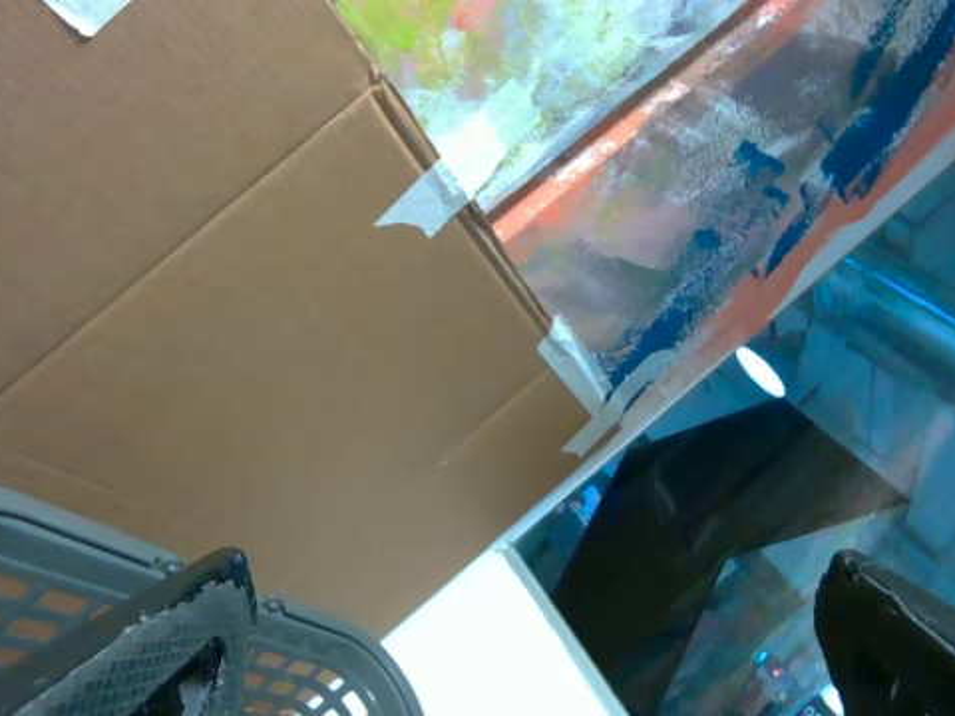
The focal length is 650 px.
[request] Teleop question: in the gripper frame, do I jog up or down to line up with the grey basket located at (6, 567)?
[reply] Down.
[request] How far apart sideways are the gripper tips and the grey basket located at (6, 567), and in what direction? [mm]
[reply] 295 mm left.
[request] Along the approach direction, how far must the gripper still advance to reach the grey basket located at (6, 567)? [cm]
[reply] Around 20.0 cm.
